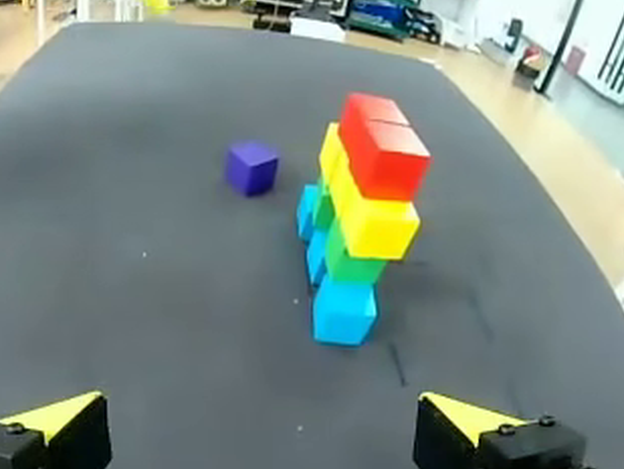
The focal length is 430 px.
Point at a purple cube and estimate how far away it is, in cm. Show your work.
Pixel: (253, 162)
Opposite edges: (252, 142), (252, 195)
Size in the image = 195 - 142 = 53 px
Real size: about 4.3 cm
Depth = focal length * real size / size in the image = 430 * 4.3 / 53 = 34.9 cm
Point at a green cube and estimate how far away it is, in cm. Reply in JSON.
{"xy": [348, 269], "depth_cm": 23.5}
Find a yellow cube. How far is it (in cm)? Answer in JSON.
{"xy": [378, 229], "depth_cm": 21.0}
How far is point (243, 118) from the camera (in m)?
0.43
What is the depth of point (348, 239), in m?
0.23
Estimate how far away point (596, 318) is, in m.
0.31
